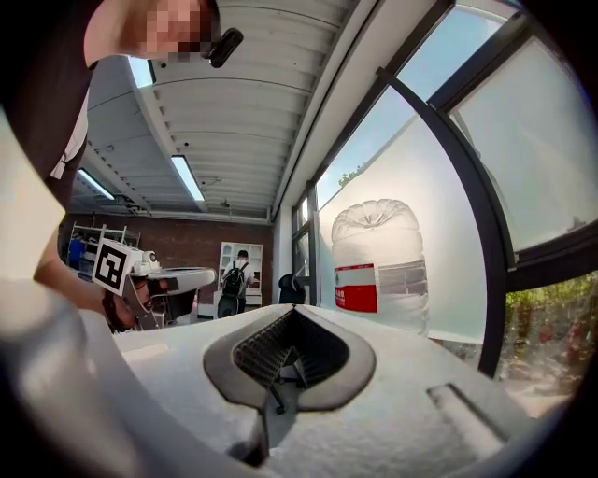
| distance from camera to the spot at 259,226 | 12.0 feet. |
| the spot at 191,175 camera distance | 5.6 feet. |
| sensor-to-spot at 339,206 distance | 4.6 feet. |
